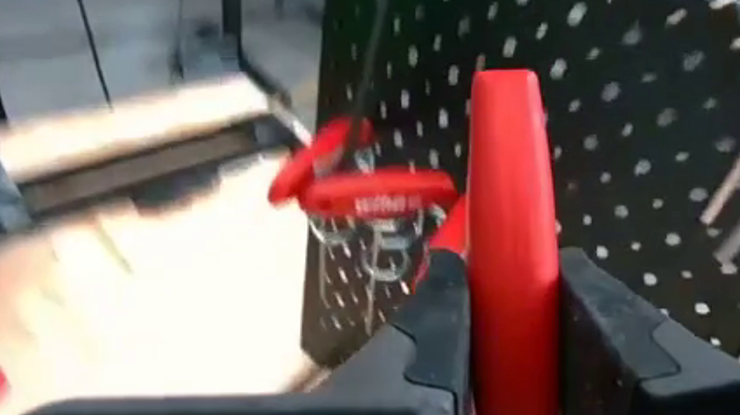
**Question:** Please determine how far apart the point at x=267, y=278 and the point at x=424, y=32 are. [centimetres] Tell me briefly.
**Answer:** Roughly 36.7 centimetres in a straight line.

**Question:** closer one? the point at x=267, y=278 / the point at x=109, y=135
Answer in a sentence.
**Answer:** It's the point at x=267, y=278.

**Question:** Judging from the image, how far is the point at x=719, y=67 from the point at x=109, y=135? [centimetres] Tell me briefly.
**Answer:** roughly 69.2 centimetres

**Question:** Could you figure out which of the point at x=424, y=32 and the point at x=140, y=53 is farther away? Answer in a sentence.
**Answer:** It's the point at x=140, y=53.

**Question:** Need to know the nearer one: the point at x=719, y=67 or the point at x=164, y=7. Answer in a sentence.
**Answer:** That's the point at x=719, y=67.

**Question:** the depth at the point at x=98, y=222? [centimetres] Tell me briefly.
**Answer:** About 62.4 centimetres.

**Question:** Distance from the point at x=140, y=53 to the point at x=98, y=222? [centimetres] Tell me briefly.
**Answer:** About 210.0 centimetres, straight-line.

